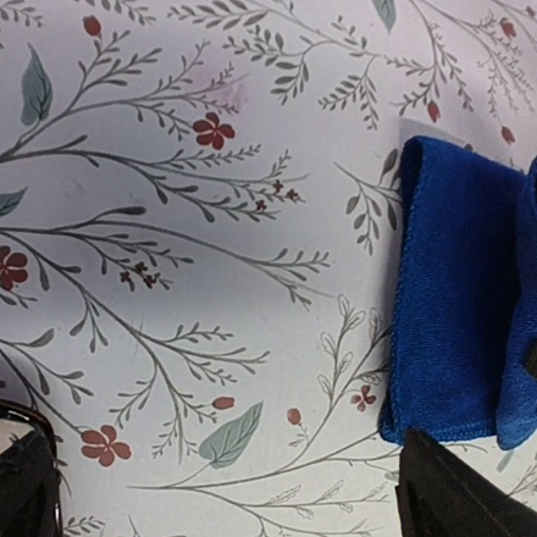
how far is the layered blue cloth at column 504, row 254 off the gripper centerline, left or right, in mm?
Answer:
right: 132 mm
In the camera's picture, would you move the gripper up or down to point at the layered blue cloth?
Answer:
up
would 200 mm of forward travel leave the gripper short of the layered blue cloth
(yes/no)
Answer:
no
